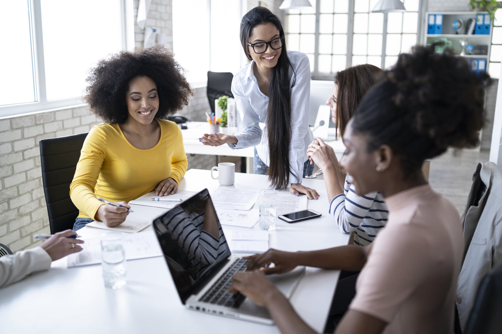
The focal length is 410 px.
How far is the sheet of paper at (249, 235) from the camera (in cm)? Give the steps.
Edges: (231, 235), (268, 235)
Physical size: about 12.7 cm
Size in pixels = 268 - 231 = 37 px
Distance = focal length * physical size / size in pixels = 410 * 12.7 / 37 = 140.7 cm
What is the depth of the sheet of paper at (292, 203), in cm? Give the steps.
Edges: (276, 204), (307, 204)
Physical size: about 13.0 cm
Size in pixels = 307 - 276 = 31 px
Distance = focal length * physical size / size in pixels = 410 * 13.0 / 31 = 171.9 cm
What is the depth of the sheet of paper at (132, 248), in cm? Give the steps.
Edges: (67, 257), (159, 246)
Physical size: about 29.1 cm
Size in pixels = sqrt((159 - 67)^2 + (257 - 246)^2) = 93 px
Distance = focal length * physical size / size in pixels = 410 * 29.1 / 93 = 128.3 cm
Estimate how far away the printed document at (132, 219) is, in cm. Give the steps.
Edges: (86, 225), (168, 209)
Physical size: about 31.5 cm
Size in pixels = sqrt((168 - 86)^2 + (225 - 209)^2) = 84 px
Distance = focal length * physical size / size in pixels = 410 * 31.5 / 84 = 153.8 cm
